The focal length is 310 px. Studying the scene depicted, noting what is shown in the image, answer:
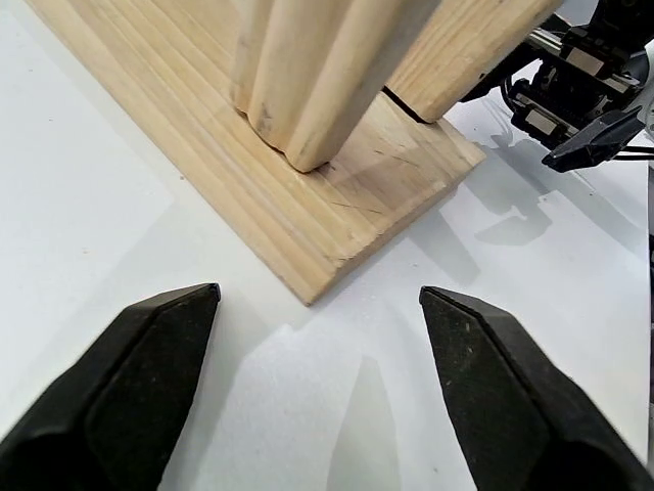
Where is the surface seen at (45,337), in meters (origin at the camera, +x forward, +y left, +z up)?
(0.087, 0.079, -0.019)

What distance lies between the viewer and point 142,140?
12.9cm

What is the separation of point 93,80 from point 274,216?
108mm

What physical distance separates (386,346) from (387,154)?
3.47 inches

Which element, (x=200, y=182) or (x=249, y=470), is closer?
(x=249, y=470)

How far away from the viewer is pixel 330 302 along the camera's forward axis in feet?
0.41

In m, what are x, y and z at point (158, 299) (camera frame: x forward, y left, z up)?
(0.078, 0.042, -0.008)

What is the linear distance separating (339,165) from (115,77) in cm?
9.9

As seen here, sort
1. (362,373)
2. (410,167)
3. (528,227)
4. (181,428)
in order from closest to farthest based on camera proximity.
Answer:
(181,428), (362,373), (410,167), (528,227)

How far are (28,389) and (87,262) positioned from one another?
0.04m

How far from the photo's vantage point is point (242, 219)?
4.67 inches

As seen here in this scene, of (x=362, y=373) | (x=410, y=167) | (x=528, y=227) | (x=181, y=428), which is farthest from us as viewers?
(x=528, y=227)

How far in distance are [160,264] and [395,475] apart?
0.344 ft

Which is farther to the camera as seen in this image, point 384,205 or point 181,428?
point 384,205

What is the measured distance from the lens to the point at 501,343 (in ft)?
0.21

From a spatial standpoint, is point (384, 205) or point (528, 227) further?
point (528, 227)

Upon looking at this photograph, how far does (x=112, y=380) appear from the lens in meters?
0.06

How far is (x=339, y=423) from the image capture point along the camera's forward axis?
10.2cm

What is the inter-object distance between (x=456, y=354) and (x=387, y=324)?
2.08 inches

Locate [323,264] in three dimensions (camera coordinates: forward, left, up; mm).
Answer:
(105, 1, 1)

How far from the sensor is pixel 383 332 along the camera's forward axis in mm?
125

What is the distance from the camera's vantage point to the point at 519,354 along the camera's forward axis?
0.205 feet

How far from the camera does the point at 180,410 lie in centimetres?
7.8
